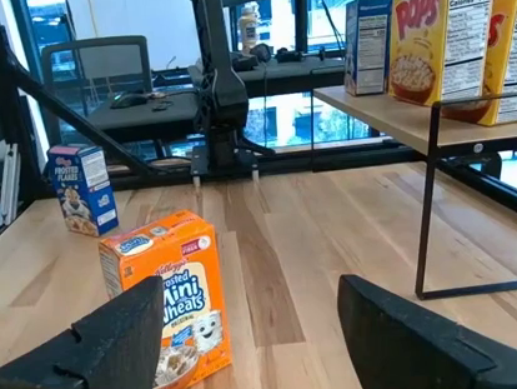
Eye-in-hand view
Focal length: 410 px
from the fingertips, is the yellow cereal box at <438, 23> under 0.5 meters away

Yep

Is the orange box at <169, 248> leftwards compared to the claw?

Yep

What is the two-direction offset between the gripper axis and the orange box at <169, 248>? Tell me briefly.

You'd move 0.043 meters left and 0.056 meters down.

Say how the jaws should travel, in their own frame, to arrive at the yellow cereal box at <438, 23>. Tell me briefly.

Shift 0.164 meters right, 0.091 meters up and 0.259 meters forward.

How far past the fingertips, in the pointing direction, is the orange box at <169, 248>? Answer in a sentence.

The axial distance from the jaws to the orange box at <169, 248> is 0.152 meters.

